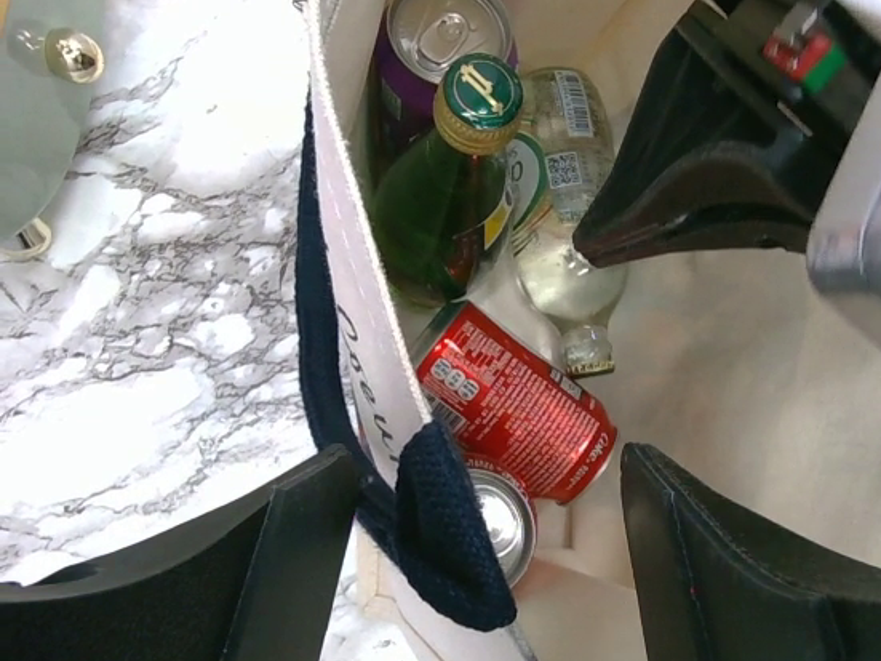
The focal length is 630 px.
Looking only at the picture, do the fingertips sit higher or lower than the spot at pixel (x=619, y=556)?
higher
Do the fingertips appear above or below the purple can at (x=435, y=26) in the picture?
below
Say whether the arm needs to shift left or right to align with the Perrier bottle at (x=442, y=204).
left
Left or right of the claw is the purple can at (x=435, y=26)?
left
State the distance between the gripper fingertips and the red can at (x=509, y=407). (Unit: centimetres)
16.5
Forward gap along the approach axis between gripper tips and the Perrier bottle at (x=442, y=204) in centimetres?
12.4
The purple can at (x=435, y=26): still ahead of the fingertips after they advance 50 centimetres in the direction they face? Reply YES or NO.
NO
